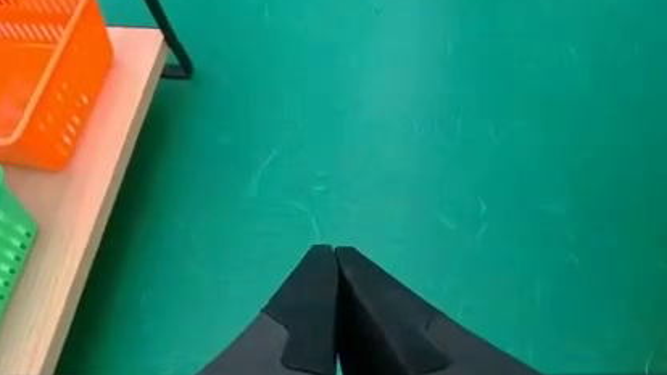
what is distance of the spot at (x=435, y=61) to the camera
Roughly 35.8 cm

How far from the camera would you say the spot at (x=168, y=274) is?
Roughly 31.0 cm

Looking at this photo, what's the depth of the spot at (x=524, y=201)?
Roughly 31.0 cm

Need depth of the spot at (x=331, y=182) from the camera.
Roughly 32.6 cm

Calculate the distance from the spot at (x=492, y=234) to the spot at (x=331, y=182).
Roughly 9.8 cm

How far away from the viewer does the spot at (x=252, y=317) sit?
Roughly 29.5 cm

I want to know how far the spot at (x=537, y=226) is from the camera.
Roughly 30.3 cm

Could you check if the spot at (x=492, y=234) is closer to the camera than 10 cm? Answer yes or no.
No

